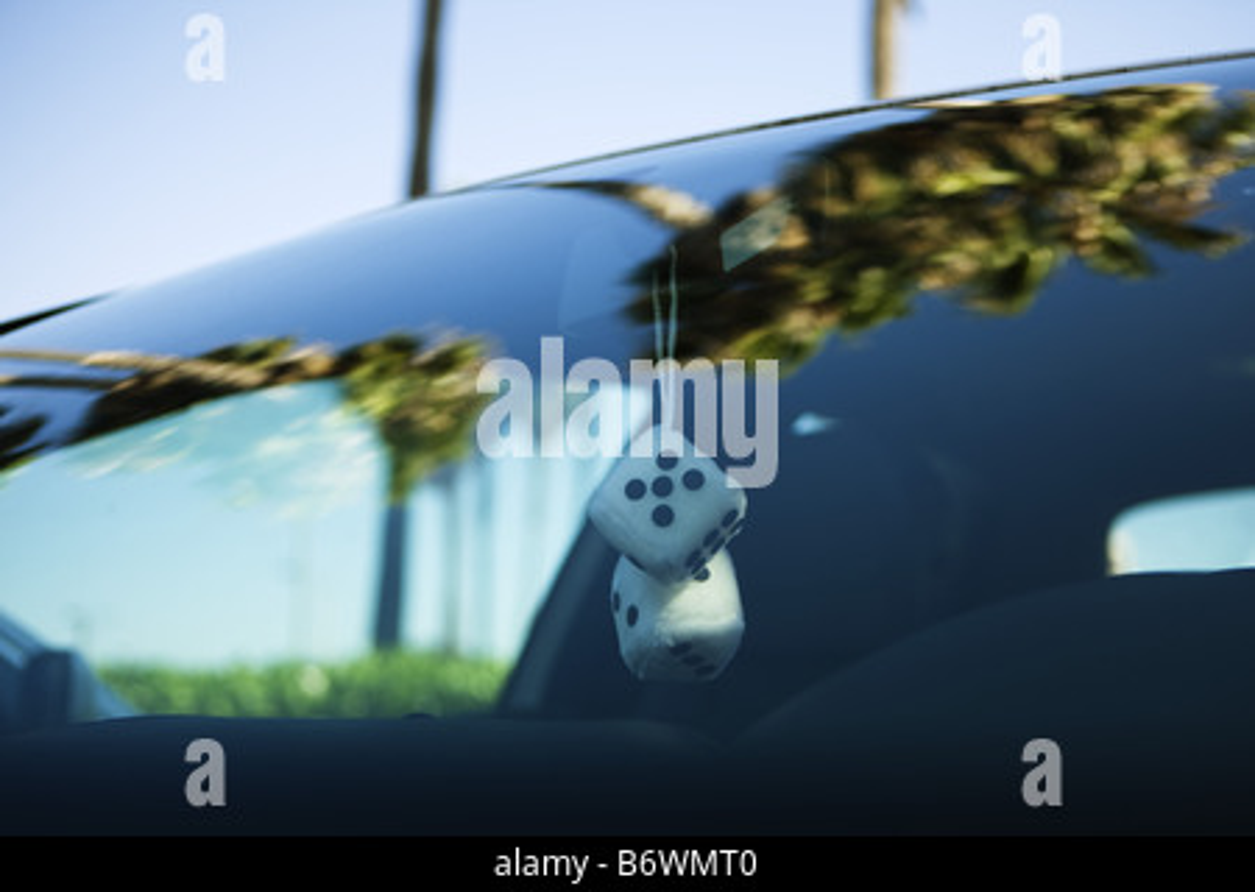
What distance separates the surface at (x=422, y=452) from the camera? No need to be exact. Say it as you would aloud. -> One hundred fifty centimetres.
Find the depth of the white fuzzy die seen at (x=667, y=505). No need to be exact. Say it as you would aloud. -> One hundred forty-seven centimetres.
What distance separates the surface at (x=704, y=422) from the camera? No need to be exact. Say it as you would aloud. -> One hundred forty-seven centimetres.
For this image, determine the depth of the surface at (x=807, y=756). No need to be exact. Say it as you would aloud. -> One hundred thirty-six centimetres.
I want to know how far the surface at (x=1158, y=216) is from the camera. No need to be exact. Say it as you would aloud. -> One hundred fifty-four centimetres.
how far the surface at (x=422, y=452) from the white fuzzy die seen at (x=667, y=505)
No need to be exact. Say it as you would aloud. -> Fifteen centimetres.
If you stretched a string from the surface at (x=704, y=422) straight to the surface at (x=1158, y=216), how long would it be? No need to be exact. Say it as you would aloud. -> Thirty centimetres.
